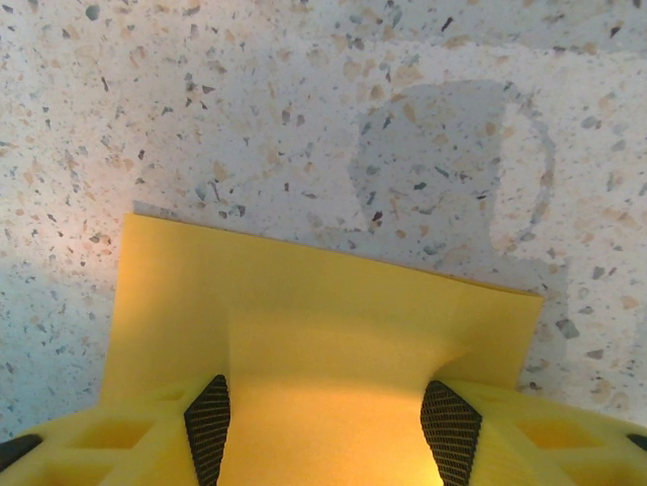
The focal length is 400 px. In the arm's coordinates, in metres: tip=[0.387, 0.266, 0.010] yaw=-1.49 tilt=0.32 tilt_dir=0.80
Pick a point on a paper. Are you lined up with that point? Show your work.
Paper: pixel (324, 294)
Going straight down, the gripper lands at: (333, 387)
Gap right in the picture ~ -0.002 m
Gap up in the picture ~ 0.024 m
Picture right, in the arm's axes = (cos(yaw), sin(yaw)) = (cos(-1.49), sin(-1.49)) = (0.081, -0.997)
Picture up, in the arm's axes = (-sin(yaw), cos(yaw)) = (0.997, 0.081)
Move = gap right * picture right + gap up * picture up = -0.002 * (0.081, -0.997) + 0.024 * (0.997, 0.081) = (0.024, 0.004) m
Target = tip + move = (0.387, 0.266) + (0.024, 0.004) = (0.411, 0.270) m
Length of the move = sqrt(0.024**2 + 0.004**2) = 0.024 m
Lined up (within 0.02 m)? 0.024 >= 0.02, so no
